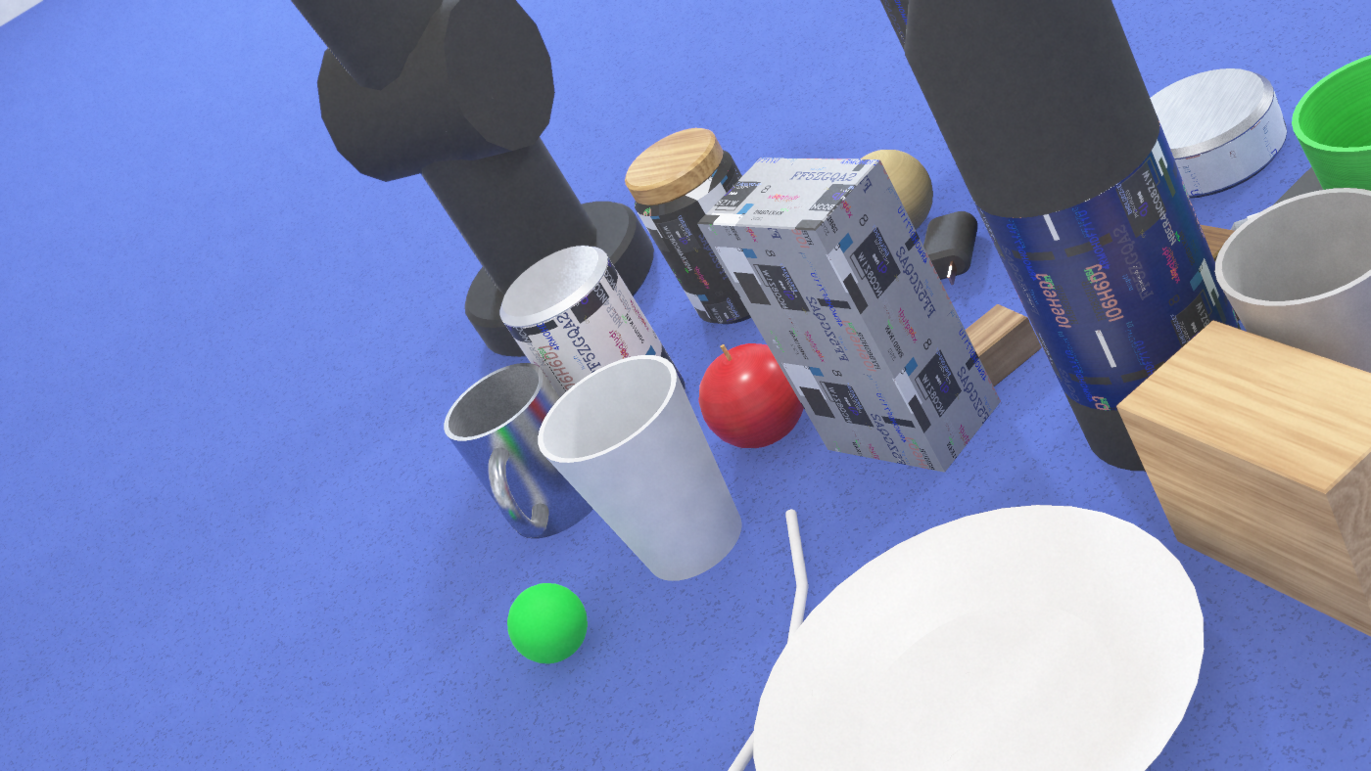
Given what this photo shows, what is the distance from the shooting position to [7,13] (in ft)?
10.730

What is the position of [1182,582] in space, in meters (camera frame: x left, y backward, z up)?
(-0.209, -0.730, -0.083)

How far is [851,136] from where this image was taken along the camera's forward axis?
4.088 feet

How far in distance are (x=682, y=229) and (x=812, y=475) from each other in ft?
0.664

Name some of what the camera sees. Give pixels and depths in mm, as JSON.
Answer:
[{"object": "plug", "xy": [951, 244], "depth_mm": 1031}, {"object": "block", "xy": [1003, 341], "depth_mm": 929}]

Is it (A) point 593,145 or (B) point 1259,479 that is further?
(A) point 593,145

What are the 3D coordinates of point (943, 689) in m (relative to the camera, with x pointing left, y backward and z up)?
(-0.116, -0.776, -0.136)

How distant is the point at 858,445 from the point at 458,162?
376 mm

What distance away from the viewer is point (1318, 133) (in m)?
0.807

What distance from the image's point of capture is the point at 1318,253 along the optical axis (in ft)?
2.553

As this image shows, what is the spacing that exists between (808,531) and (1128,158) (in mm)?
279

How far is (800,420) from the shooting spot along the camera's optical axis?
1000 millimetres

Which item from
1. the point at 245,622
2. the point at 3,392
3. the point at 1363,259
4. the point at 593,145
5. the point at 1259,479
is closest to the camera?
the point at 1259,479

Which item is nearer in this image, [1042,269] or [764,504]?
[1042,269]

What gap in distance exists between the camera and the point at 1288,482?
0.662 meters

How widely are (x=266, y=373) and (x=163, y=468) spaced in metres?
0.114

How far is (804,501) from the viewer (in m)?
0.939

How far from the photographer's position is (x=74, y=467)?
4.784 ft
